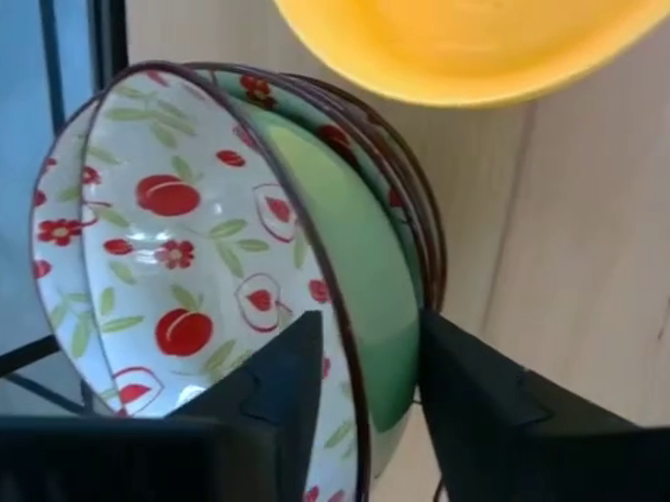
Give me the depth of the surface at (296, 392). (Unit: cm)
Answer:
7.0 cm.
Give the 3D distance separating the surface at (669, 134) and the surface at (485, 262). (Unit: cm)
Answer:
9.1 cm.
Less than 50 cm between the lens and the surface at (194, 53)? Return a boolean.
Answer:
True
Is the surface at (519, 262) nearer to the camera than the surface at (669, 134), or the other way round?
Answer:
The surface at (669, 134).
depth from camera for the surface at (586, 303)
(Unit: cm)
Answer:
21.1 cm.
